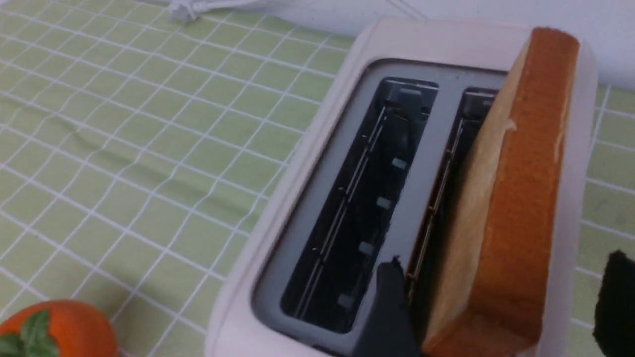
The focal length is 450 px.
**Question:** What is the distance between the camera and the spot at pixel <329, 246> (inches)?
**Answer:** ~8.0 inches.

**Question:** Based on this photo, what's the distance between the spot at pixel <329, 246> and the spot at pixel <347, 159> (inches)?
**Answer:** ~1.7 inches.

**Question:** Checking: how far is the spot at pixel <309, 108> from the spot at pixel <140, 153> (inches)?
**Answer:** ~7.4 inches.

**Question:** What is the depth value of the spot at pixel <158, 330> (inches)?
**Answer:** ~14.2 inches.

**Question:** What's the range from the camera to the spot at pixel <140, 153> (inches)?
**Answer:** ~19.1 inches.

**Question:** Could you estimate how far the spot at pixel <250, 108> is from the camera (inches)?
**Answer:** ~19.4 inches.

**Question:** How far away does the spot at pixel <347, 159> sit from the point where this was shot (inches)?
**Answer:** ~8.5 inches.

